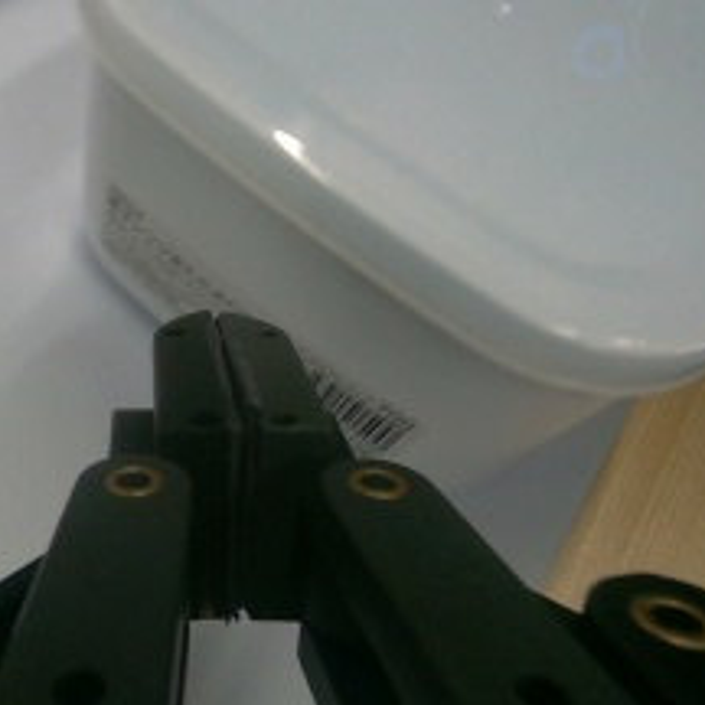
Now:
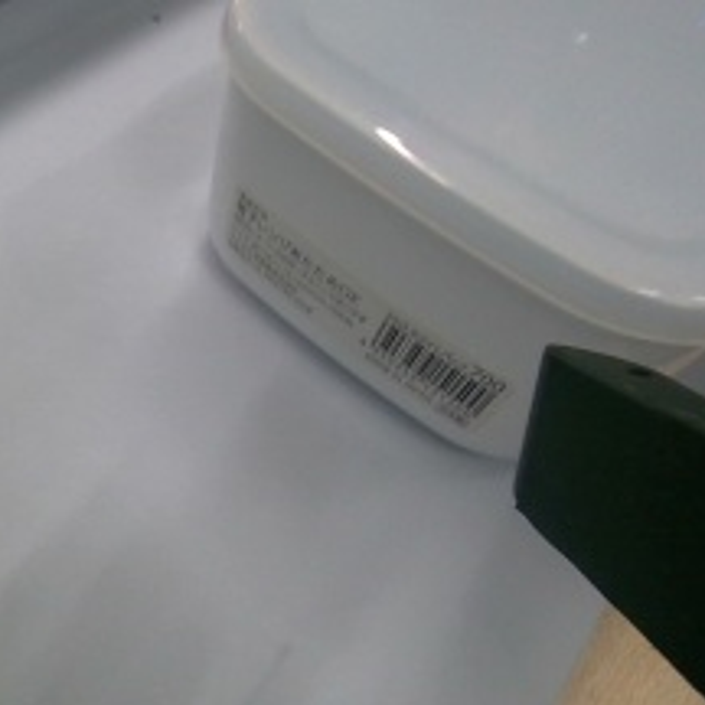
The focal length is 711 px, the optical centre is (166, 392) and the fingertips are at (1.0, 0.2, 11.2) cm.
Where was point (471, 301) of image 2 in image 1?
[370, 333]
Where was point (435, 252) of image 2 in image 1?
[327, 275]
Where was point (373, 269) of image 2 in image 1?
[263, 286]
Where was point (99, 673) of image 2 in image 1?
out of view
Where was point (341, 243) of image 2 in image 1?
[221, 255]
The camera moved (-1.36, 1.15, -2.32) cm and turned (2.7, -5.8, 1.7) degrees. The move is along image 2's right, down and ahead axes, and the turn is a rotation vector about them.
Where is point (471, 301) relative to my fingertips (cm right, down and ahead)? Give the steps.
Match in image 1: (370, 333)
Lens distortion: small
Corrected for the turn = (370, 333) rotated by (-2.7, 5.8, -1.7) degrees = (448, 358)
Shift in y = 358 - 301 = 57 px
Pixels from centre = 358 - 392 = -34 px
Depth = (focal length · move down - pixels from centre · move ahead) / shift = (711 · 1.15 - (-34) · (-2.32)) / 57 = (817.65 - 78.88) / 57 = 738.77 / 57 = 13.0 cm
Right of the camera = (x - centre x) · depth / focal length = (471 - 166) · 13.0 / 711 = 5.6 cm
Down from the camera = (y - centre y) · depth / focal length = (301 - 392) · 13.0 / 711 = -1.7 cm
From the fingertips = (right, down, depth) - fingertips = (5.6, -1.7, 13.0) - (1.0, 0.2, 11.2) = (4.6, -1.9, 1.8) cm
Is that point where the fingertips would close? no
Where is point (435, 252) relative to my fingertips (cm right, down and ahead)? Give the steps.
Match in image 1: (327, 275)
Lens distortion: small
Corrected for the turn = (327, 275) rotated by (-2.7, 5.8, -1.7) degrees = (400, 300)
Shift in y = 300 - 252 = 48 px
Pixels from centre = 300 - 392 = -92 px
Depth = (focal length · move down - pixels from centre · move ahead) / shift = (711 · 1.15 - (-92) · (-2.32)) / 48 = (817.65 - 213.44) / 48 = 604.21 / 48 = 12.6 cm
Right of the camera = (x - centre x) · depth / focal length = (435 - 166) · 12.6 / 711 = 4.8 cm
Down from the camera = (y - centre y) · depth / focal length = (252 - 392) · 12.6 / 711 = -2.5 cm
From the fingertips = (right, down, depth) - fingertips = (4.8, -2.5, 12.6) - (1.0, 0.2, 11.2) = (3.8, -2.7, 1.4) cm
Is that point where the fingertips would close? no
